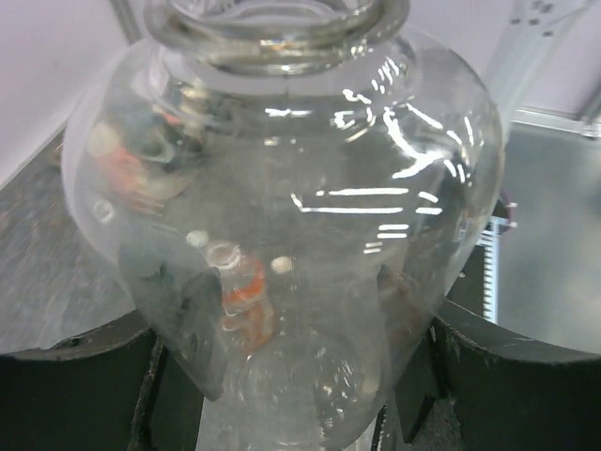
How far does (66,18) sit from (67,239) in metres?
0.466

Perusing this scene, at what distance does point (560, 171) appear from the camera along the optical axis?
0.662 m

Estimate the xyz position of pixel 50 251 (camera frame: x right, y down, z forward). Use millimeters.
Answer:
(-401, 38, 572)

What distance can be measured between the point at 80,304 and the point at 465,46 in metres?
0.793

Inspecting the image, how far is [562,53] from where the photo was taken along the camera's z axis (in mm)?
657

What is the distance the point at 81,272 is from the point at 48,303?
0.188 ft

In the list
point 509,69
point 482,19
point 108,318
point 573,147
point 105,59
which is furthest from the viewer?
point 105,59

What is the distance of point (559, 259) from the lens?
0.557 m

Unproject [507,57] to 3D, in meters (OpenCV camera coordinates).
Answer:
(0.216, -0.181, 0.390)

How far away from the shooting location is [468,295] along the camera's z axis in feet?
1.707

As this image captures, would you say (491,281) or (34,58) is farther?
(34,58)

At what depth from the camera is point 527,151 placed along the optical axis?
69.2 cm

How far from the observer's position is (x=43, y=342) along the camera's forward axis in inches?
19.35

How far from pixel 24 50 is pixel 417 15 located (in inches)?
28.25

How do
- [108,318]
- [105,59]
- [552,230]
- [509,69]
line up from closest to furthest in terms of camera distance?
[509,69] < [108,318] < [552,230] < [105,59]

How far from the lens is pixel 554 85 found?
70.7 cm

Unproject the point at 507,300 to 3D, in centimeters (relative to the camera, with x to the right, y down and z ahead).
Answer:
(28.8, 10.4, 52.1)

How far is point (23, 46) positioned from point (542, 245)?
0.955m

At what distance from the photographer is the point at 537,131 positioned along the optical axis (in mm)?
725

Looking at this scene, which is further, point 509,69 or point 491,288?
point 491,288

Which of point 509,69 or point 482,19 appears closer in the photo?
point 509,69

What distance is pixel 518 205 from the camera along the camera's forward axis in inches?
24.34

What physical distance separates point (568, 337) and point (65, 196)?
81.0cm
